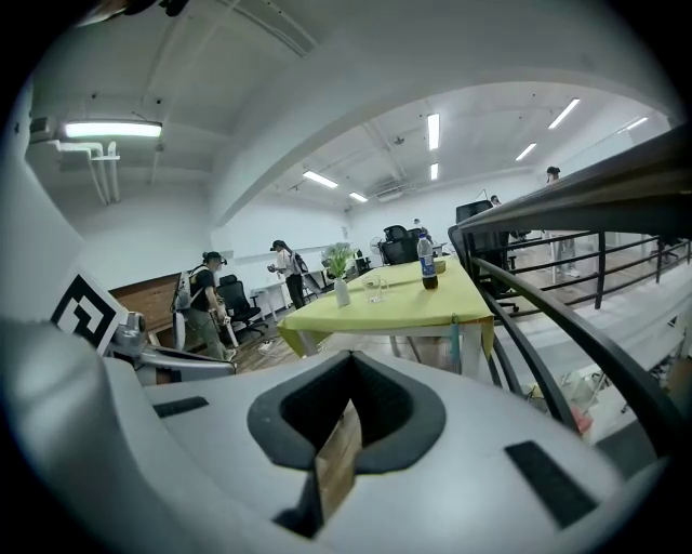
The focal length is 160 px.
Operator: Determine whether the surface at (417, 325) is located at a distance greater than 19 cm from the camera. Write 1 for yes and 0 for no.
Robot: 1
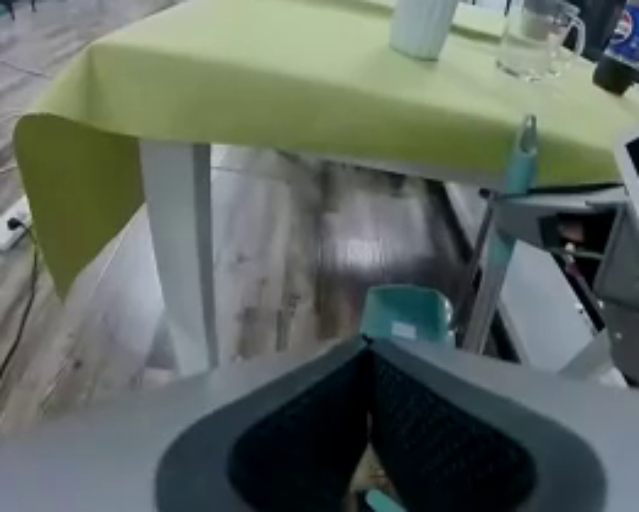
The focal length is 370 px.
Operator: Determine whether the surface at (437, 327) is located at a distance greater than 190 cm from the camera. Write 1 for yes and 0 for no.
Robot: 0
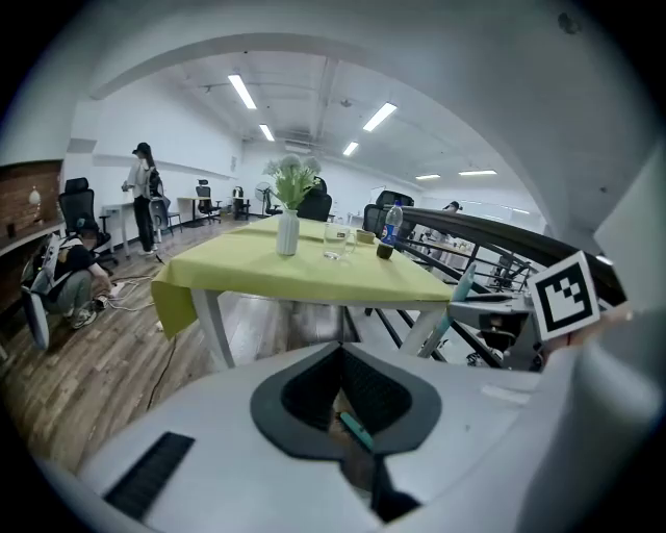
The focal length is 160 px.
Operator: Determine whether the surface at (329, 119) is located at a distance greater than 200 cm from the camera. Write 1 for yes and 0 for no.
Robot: 1
